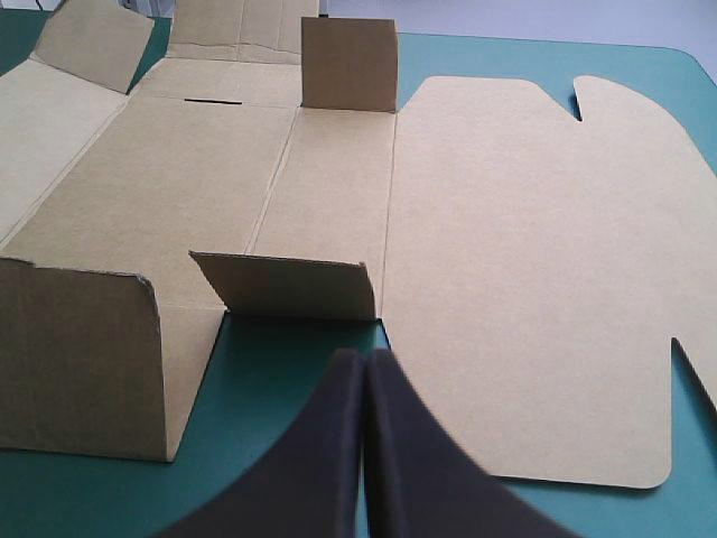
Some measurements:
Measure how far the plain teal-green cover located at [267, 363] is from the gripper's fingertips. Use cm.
21.2 centimeters.
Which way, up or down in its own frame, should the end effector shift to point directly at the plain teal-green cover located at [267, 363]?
Down.
